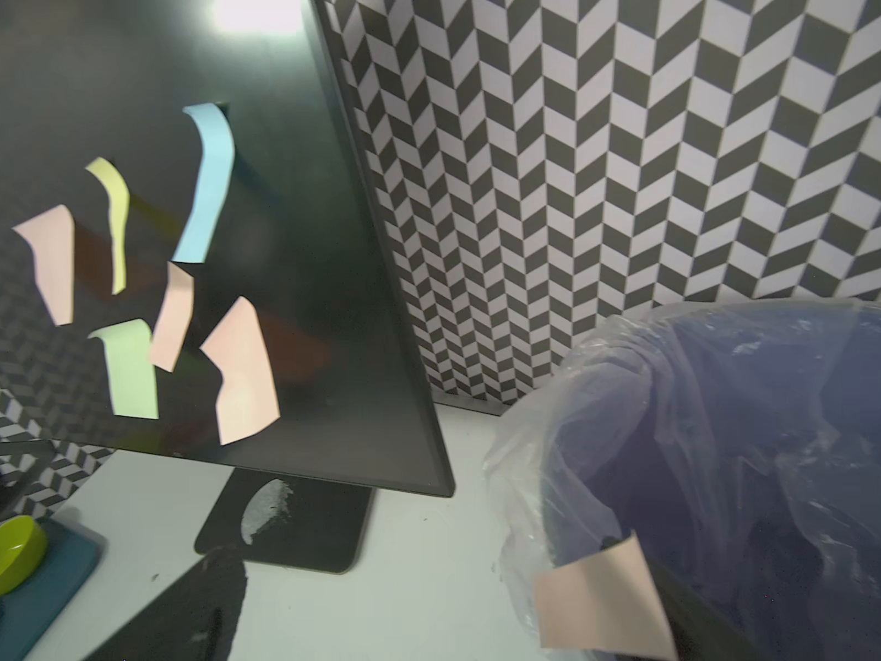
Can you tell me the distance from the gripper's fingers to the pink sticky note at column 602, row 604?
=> I'd put it at 4.4 cm.
